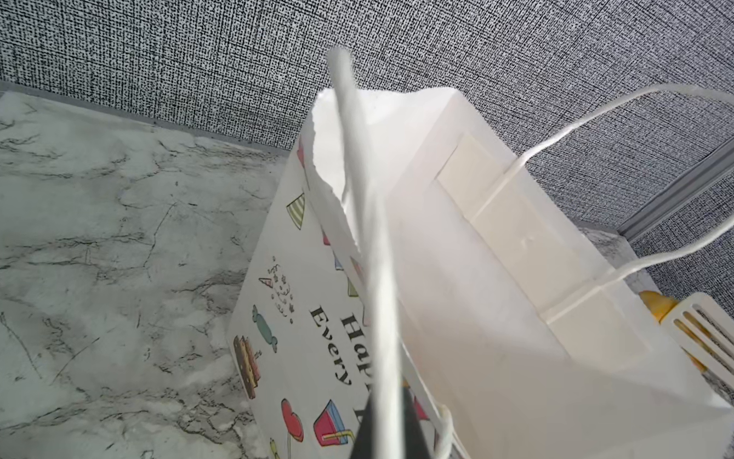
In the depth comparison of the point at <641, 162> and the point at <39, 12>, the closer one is the point at <39, 12>.
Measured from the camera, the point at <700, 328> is 36cm away.
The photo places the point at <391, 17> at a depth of 44cm.
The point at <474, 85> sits 52cm from the camera.
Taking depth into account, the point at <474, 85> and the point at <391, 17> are 17cm apart.
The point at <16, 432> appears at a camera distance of 26cm.
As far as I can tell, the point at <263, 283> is 25cm from the camera.
